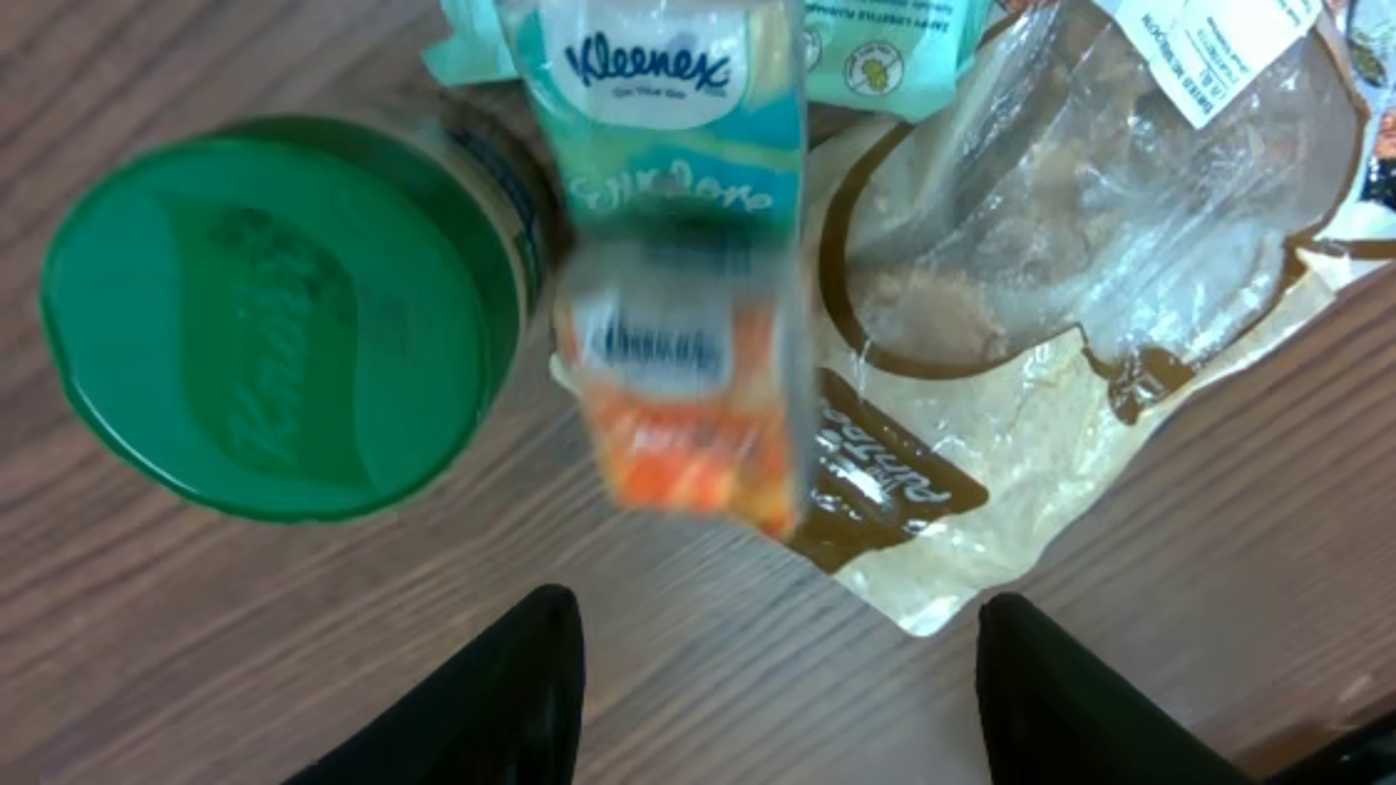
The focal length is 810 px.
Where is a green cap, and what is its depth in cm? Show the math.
Pixel: (284, 304)
Endpoints: (172, 486), (386, 137)
Size in the image = √((386 - 172)² + (486 - 137)²) = 409 px
Real size ≈ 6.6 cm
Depth = focal length × real size / size in the image = 810 × 6.6 / 409 = 13.1 cm
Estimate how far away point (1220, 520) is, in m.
0.27
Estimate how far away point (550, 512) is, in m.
0.23
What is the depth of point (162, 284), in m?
0.12
